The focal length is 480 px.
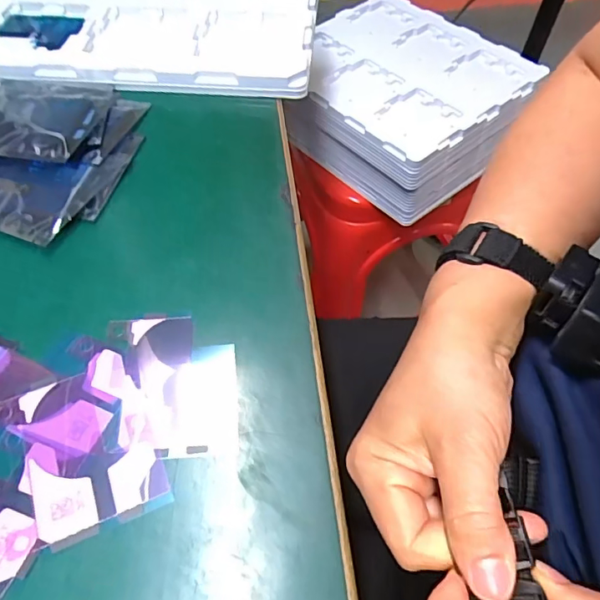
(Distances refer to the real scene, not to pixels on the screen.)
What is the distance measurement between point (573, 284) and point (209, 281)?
0.668 ft

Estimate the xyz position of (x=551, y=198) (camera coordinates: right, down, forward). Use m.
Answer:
(0.138, -0.056, 0.264)

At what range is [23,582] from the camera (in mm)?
211

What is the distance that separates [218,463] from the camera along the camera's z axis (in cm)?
24.1

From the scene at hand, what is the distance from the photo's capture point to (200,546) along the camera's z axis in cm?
22.0

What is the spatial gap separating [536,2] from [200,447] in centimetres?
252.4

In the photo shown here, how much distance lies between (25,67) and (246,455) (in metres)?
0.382

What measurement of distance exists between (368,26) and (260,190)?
0.541 m

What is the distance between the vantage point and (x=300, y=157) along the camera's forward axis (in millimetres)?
767

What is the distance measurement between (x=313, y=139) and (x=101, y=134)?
40.5 centimetres

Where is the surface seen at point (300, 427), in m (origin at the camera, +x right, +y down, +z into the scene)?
(0.000, 0.065, 0.252)

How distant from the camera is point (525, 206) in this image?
26.5 centimetres

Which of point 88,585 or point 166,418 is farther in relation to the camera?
point 166,418

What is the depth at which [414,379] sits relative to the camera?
0.721ft

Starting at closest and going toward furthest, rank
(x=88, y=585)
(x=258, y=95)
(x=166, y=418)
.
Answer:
1. (x=88, y=585)
2. (x=166, y=418)
3. (x=258, y=95)

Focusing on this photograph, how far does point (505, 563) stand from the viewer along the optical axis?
0.183 m

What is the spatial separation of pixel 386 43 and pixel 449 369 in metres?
0.664

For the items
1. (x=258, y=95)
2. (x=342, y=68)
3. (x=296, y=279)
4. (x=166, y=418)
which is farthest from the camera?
(x=342, y=68)

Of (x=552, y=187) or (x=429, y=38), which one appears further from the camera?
(x=429, y=38)

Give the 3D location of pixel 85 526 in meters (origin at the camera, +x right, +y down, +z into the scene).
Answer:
(-0.096, 0.101, 0.223)

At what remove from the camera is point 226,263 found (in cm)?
31.4

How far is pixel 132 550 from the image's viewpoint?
0.220 metres

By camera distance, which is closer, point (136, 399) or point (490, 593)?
point (490, 593)
